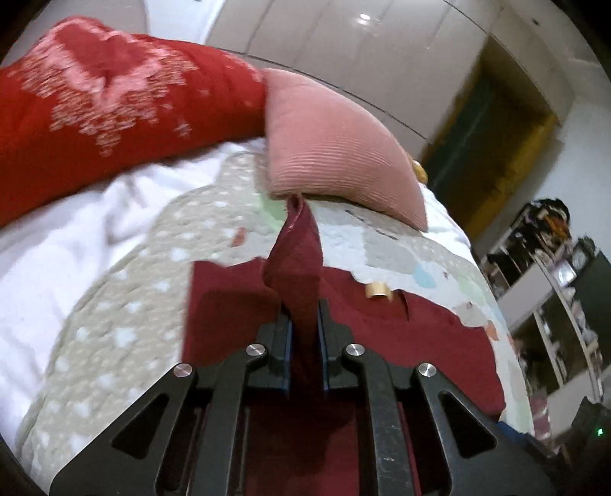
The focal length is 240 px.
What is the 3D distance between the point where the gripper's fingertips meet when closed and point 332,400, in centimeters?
6.6

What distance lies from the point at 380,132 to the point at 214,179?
322 millimetres

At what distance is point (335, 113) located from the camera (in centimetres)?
36.0

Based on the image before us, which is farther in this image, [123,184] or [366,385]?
[123,184]

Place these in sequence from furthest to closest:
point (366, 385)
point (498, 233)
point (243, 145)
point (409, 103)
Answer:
point (498, 233) → point (409, 103) → point (243, 145) → point (366, 385)

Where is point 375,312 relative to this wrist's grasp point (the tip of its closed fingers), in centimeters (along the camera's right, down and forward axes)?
(8.4, 3.6, 11.9)

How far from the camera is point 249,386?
2.62 inches

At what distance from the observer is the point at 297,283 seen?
11.8 cm

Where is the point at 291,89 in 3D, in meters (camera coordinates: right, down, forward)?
(-0.019, -0.324, 0.401)

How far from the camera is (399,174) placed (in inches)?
16.15

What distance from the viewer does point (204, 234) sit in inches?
9.28

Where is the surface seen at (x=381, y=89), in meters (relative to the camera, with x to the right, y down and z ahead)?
(0.631, -1.258, 1.469)

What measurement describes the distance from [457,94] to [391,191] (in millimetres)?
1898

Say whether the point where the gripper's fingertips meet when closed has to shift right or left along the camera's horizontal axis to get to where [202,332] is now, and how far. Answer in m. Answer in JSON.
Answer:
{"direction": "left", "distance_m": 0.066}

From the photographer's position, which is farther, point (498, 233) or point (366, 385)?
point (498, 233)

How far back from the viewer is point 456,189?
2.60 m

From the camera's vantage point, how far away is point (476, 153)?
229.2 centimetres

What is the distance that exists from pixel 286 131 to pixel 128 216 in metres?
0.26

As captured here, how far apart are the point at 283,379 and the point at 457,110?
305.1 centimetres

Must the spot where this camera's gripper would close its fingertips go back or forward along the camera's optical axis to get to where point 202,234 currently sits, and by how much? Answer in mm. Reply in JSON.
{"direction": "forward", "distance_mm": 105}

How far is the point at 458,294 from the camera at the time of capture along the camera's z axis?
0.38m

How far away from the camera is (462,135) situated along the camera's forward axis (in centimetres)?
224.4

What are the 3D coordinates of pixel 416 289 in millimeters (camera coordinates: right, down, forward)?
(177, 62, 329)

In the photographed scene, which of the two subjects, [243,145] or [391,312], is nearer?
[391,312]

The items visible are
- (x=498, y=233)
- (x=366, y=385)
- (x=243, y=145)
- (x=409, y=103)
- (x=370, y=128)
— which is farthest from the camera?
(x=498, y=233)

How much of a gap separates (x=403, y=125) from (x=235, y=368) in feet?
6.80

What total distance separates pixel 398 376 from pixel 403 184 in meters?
0.43
